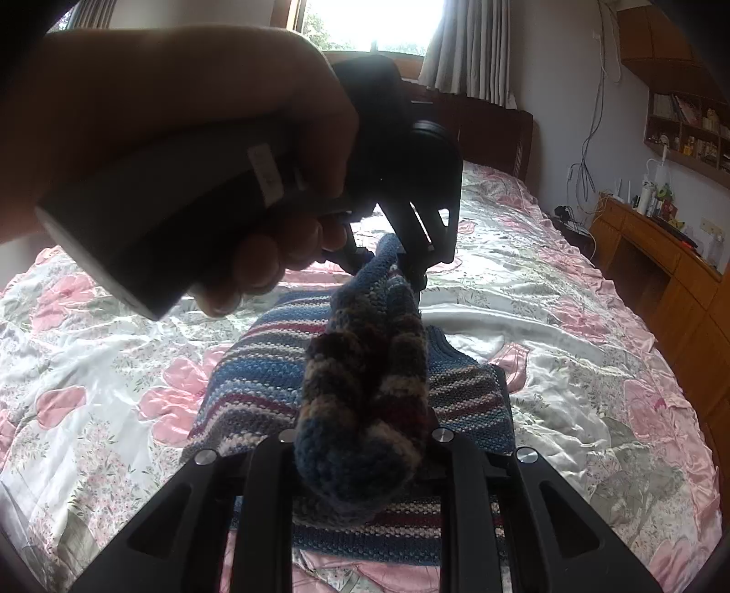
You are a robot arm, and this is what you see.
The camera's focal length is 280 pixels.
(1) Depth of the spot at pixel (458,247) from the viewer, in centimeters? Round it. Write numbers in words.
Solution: Sixty-two centimetres.
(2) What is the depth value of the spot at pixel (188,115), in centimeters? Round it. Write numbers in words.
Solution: Four centimetres.
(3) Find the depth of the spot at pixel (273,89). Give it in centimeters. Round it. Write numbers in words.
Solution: Five centimetres.
